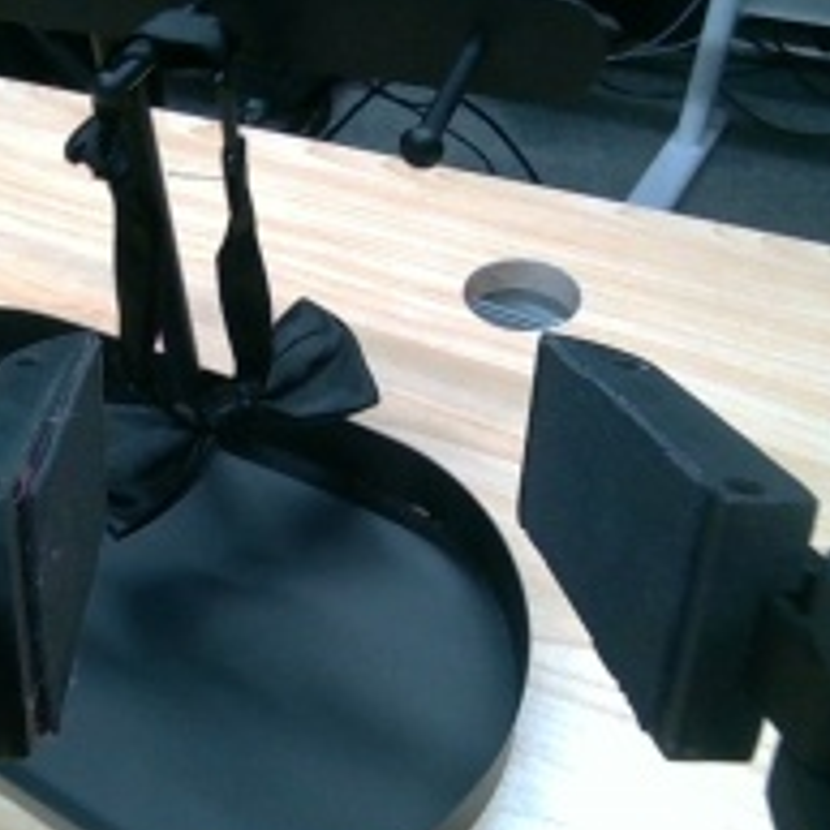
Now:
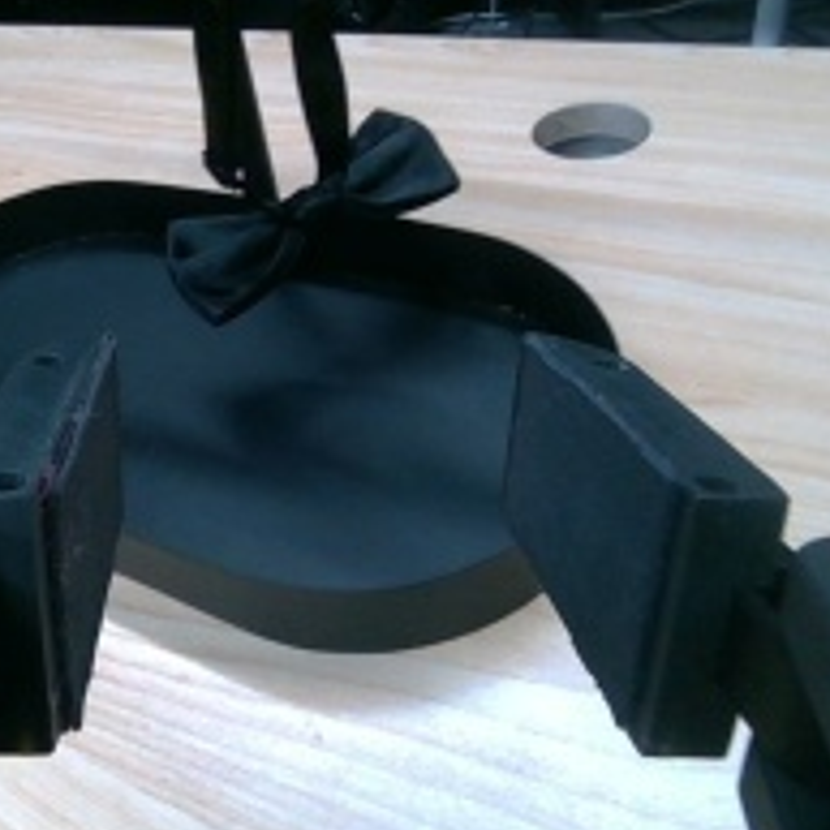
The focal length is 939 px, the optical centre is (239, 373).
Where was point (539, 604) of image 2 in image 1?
out of view
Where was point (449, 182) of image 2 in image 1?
[370, 396]
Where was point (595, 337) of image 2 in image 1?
[506, 579]
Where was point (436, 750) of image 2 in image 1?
out of view
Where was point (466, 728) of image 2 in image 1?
out of view
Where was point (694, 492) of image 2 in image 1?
on the gripper
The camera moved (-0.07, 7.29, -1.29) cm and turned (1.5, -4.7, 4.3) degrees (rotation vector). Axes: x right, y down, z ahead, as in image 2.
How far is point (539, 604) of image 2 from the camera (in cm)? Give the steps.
In image 1: out of view, so can't triangulate
Depth ≈ 24.7 cm
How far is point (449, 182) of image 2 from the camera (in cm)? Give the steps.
In image 1: (370, 396)
Lens distortion: small
Corrected for the turn = (370, 396) rotated by (-1.5, 4.7, -4.3) degrees = (452, 408)
Shift in y = 408 - 182 = 226 px
Pixels from centre = 408 - 373 = 35 px
Depth = (focal length * move down - pixels from centre * move ahead) / shift = (939 * 7.29 - 35 * (-1.29)) / 226 = (6845.31 - (-45.15)) / 226 = 6890.46 / 226 = 30.5 cm
